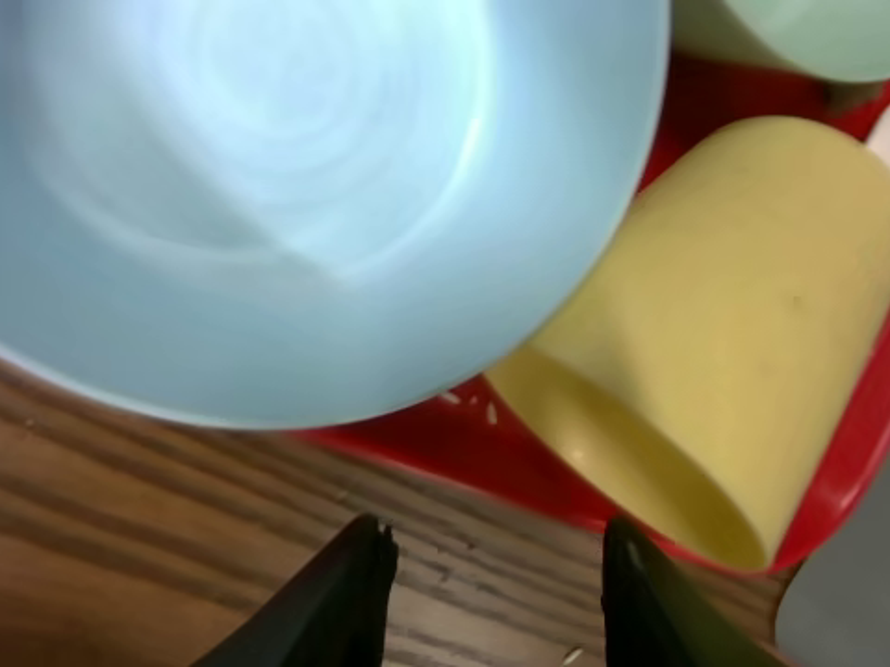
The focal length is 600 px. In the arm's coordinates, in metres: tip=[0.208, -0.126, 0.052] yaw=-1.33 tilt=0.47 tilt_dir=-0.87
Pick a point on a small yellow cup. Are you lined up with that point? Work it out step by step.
Small yellow cup: pixel (679, 382)
Where the gripper would land: (392, 414)
Gap right in the image ≈ 0.041 m
Gap up in the image ≈ 0.021 m
Image right, in the arm's axes = (cos(yaw), sin(yaw)) = (cos(-1.33), sin(-1.33)) = (0.238, -0.971)
Image up, in the arm's axes = (-sin(yaw), cos(yaw)) = (0.971, 0.238)
Move = gap right × image right + gap up × image up = 0.041 × (0.238, -0.971) + 0.021 × (0.971, 0.238) = (0.030, -0.035) m
Goal = tip + move = (0.208, -0.126) + (0.030, -0.035) = (0.238, -0.161) m
Length of the move = √(0.030² + (-0.035)²) = 0.046 m
Lined up (within 0.02 m)? 0.046 ≥ 0.02, so no
